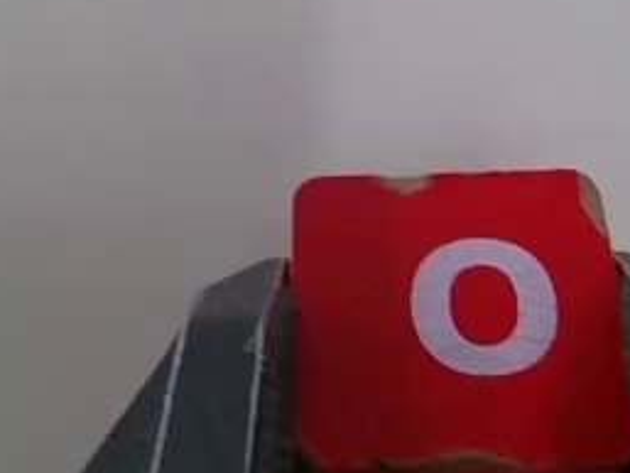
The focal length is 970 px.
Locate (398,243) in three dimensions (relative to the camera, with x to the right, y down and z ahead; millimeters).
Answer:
(9, 1, 100)

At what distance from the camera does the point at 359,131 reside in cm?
13.5

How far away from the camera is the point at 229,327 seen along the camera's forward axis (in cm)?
8.3

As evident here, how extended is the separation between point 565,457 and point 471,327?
0.050 feet

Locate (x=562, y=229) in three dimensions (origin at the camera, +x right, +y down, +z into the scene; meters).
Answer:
(0.025, -0.001, 0.100)

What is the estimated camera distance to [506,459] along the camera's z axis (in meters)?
0.087

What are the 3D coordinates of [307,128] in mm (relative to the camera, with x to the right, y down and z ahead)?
(-1, -15, 135)

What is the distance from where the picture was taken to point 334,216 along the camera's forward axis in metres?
0.102

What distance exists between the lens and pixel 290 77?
0.457ft

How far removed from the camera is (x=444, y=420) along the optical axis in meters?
0.090

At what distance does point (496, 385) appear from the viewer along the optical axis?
91 millimetres

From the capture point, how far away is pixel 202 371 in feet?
0.250

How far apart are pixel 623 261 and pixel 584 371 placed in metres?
0.013

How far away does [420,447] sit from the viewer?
8.8 centimetres
